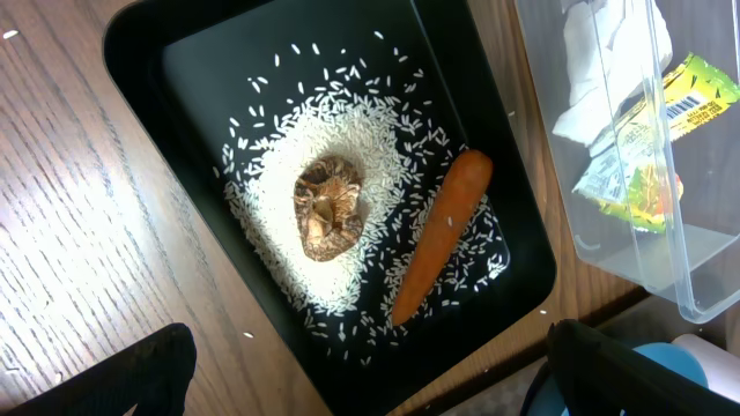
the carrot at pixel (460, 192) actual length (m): 0.136
